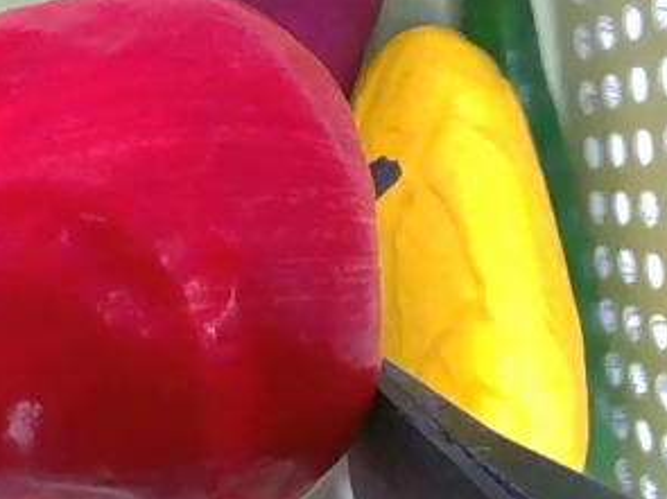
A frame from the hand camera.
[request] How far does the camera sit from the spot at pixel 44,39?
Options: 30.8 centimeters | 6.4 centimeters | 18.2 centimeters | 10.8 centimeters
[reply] 10.8 centimeters
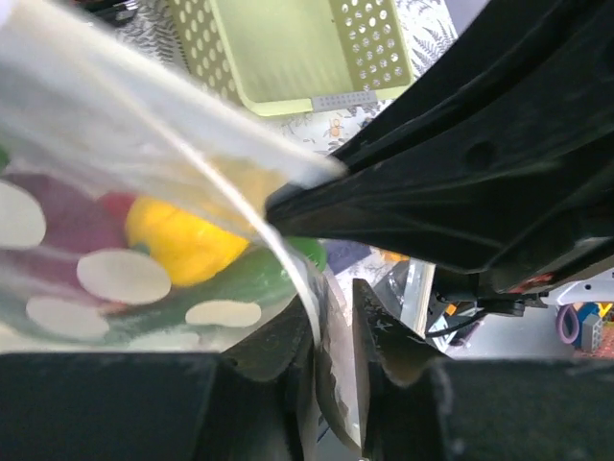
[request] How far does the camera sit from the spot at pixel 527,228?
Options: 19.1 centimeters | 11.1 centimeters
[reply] 11.1 centimeters
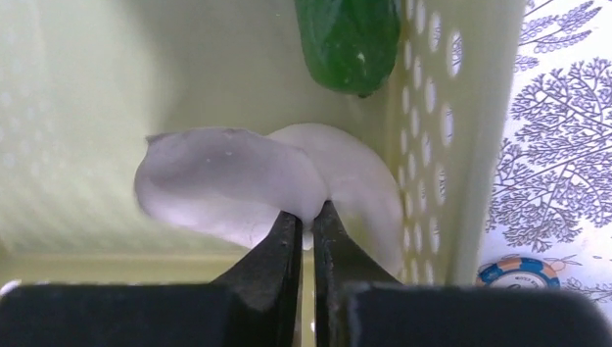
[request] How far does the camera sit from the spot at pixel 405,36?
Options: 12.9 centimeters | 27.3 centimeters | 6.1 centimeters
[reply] 12.9 centimeters
